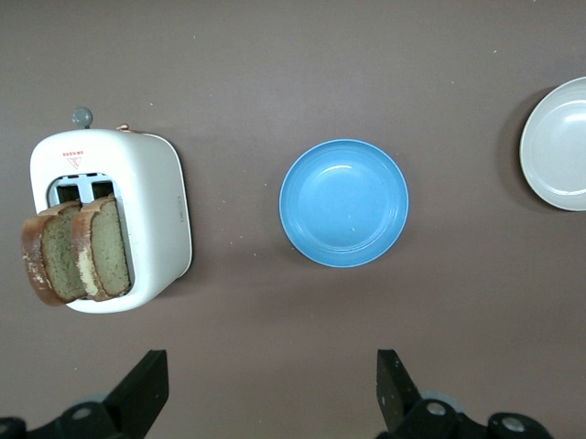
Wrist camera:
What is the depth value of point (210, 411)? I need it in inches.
24.8 inches

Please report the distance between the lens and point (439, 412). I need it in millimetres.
101 millimetres

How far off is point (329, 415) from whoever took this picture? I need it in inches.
24.8 inches

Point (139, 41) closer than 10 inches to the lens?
no

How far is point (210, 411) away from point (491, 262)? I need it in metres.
0.550 metres

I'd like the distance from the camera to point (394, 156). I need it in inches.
21.9 inches

